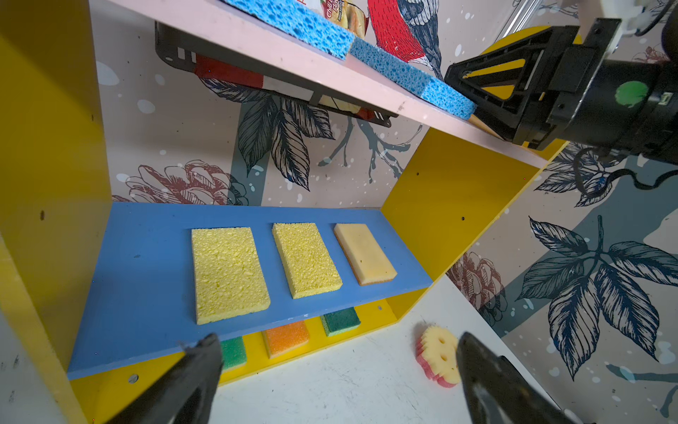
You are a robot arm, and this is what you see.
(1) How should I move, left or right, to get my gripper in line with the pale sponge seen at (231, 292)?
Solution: left
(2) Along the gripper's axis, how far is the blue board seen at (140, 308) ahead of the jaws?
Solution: 0.113 metres
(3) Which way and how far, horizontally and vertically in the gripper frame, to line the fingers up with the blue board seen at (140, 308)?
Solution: left: 0.198 metres; down: 0.106 metres
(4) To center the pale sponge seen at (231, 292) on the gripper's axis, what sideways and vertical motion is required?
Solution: left: 0.120 metres; down: 0.118 metres
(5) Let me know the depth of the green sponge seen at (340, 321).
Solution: 0.453 metres
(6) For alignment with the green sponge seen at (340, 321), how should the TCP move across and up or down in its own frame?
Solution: right: 0.009 metres; down: 0.298 metres
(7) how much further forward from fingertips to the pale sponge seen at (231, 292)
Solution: 0.145 metres
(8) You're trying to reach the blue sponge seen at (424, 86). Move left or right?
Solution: right
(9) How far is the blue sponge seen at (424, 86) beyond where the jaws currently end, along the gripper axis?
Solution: 0.136 metres
